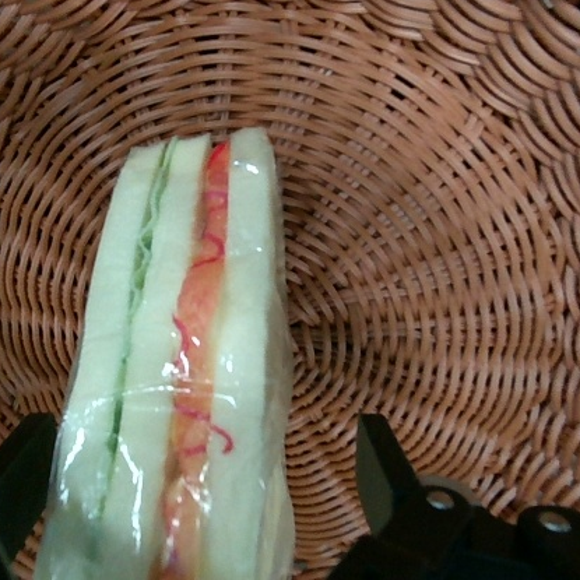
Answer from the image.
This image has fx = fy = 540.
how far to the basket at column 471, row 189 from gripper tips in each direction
From the current fingertip position, the basket at column 471, row 189 is reached by moving 8.3 cm to the right, 7.0 cm up and 2.0 cm forward.
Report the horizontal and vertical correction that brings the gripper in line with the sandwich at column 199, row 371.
For the TCP to aim directly at the sandwich at column 199, row 371, the required in-plane correction is 0.0 cm to the left and 3.0 cm up.
